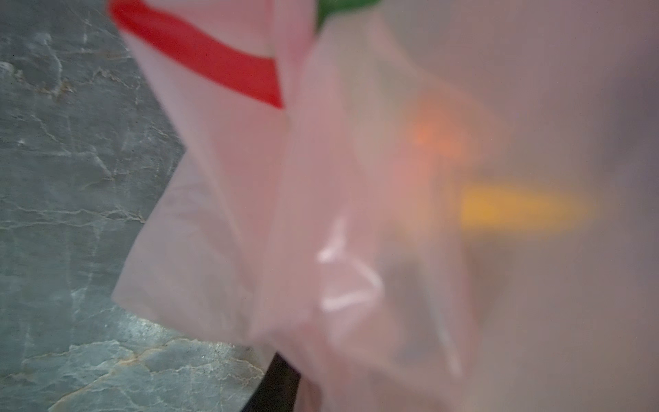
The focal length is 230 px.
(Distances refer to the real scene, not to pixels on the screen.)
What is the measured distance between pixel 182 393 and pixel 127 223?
9.2 centimetres

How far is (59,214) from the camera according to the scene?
11.0 cm

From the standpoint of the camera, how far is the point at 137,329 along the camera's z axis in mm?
120

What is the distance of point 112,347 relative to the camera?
11.6 cm

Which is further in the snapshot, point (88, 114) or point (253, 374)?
point (253, 374)

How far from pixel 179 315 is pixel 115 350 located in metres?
0.032

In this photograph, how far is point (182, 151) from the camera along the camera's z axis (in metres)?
0.125

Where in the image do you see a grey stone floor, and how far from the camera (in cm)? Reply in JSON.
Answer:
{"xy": [64, 179], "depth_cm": 11.0}

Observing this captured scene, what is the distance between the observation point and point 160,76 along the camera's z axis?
0.121 metres

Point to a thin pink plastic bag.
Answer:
(220,214)

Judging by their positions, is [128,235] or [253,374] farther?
[253,374]

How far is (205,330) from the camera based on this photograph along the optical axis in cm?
12.7

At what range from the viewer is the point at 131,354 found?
0.119m

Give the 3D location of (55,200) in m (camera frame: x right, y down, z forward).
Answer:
(-0.130, 0.001, 0.109)

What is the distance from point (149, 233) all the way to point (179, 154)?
1.65 inches

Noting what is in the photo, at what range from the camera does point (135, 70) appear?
120 mm

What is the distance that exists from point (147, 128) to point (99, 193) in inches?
1.48

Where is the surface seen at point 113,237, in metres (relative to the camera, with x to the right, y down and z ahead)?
(-0.109, 0.019, 0.116)
